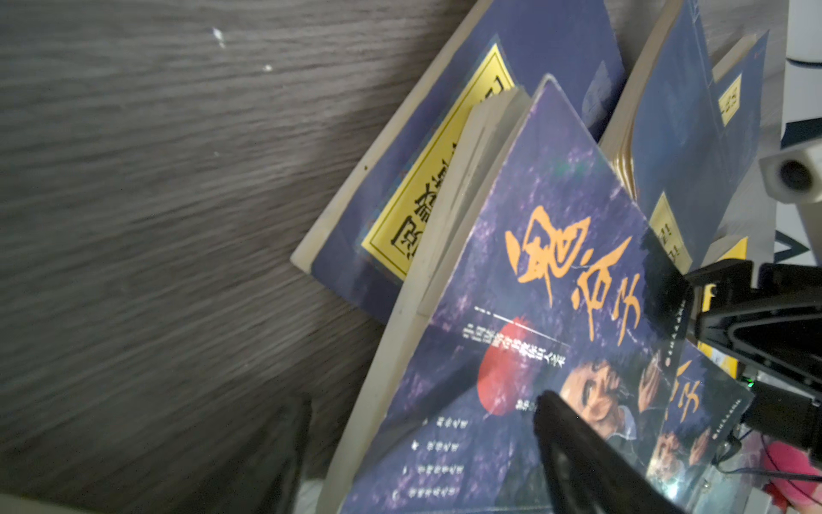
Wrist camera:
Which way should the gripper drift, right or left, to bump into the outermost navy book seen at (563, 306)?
right

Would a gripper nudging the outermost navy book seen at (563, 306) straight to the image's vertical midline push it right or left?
left

